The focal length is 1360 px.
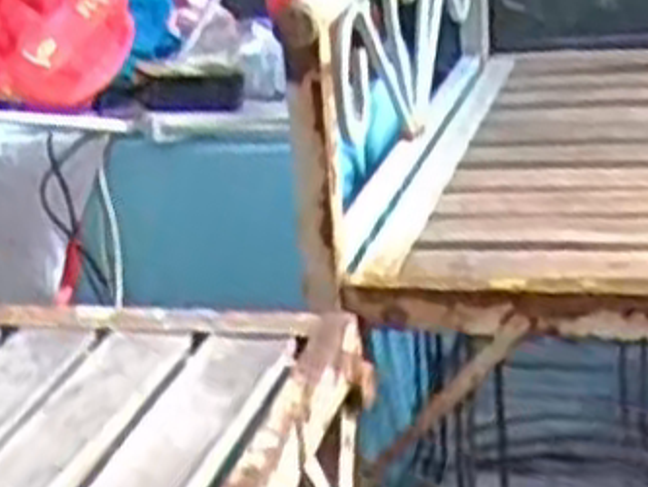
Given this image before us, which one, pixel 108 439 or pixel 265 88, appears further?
pixel 265 88

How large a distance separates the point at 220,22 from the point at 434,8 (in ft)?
1.09

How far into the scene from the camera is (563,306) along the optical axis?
103.8cm

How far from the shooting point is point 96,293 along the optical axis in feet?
4.62

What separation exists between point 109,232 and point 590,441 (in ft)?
1.82

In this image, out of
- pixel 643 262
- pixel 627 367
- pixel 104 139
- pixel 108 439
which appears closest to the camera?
pixel 108 439

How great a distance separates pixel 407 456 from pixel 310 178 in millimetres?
433

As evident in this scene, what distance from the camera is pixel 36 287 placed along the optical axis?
1.42 m

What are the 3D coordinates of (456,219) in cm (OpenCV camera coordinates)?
(11.3, -2.0, 119.8)

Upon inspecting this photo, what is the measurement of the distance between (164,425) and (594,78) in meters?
0.98

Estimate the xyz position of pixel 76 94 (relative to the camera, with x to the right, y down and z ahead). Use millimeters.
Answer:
(-261, -158, 1436)

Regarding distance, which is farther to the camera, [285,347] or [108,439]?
[285,347]

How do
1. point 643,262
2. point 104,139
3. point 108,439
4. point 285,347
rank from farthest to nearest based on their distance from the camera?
1. point 104,139
2. point 643,262
3. point 285,347
4. point 108,439

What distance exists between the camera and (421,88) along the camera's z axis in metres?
1.44

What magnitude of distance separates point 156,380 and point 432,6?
2.298 feet

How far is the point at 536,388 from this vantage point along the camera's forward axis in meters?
1.64

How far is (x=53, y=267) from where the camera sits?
140.6 cm

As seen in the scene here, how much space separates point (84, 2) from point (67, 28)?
0.05m

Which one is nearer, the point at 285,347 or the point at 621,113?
the point at 285,347

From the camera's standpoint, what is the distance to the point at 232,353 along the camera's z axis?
0.88m

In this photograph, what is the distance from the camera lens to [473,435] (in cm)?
138.5

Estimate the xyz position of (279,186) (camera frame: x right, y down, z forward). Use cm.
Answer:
(-4.3, -5.5, 131.5)

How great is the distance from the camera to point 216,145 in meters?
1.32
